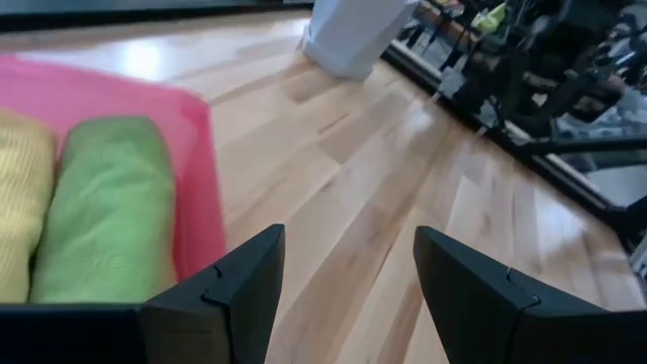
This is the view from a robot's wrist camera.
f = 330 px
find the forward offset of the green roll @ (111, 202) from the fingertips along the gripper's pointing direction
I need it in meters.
Roughly 0.061 meters ahead of the tips.
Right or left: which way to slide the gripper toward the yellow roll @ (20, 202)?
Left, I think.
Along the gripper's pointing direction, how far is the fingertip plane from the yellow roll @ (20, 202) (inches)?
Roughly 1.8 inches ahead of the tips.
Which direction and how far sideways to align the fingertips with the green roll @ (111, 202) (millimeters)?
It comes to 124 millimeters left.
